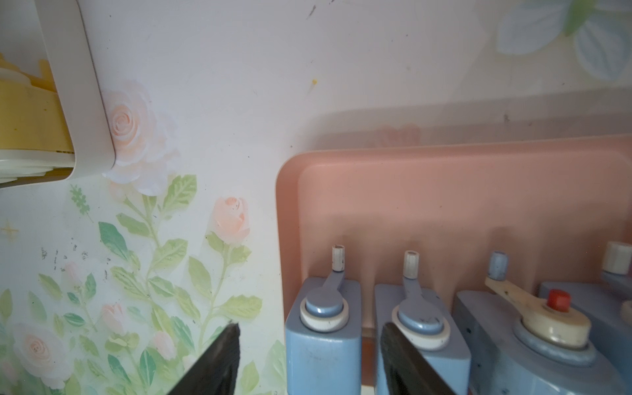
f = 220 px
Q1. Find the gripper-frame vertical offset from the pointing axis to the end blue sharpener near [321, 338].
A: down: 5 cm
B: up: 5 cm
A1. A

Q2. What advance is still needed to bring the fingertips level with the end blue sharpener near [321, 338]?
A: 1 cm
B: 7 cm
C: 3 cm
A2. C

